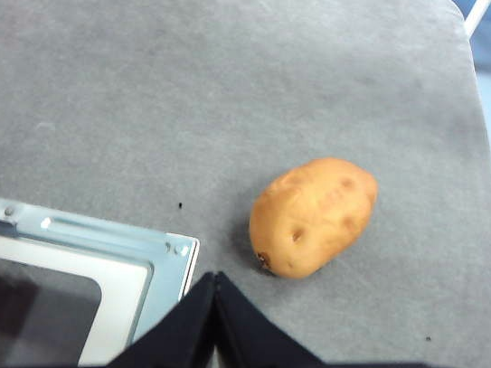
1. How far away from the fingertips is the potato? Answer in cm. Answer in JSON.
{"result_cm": 13.2}
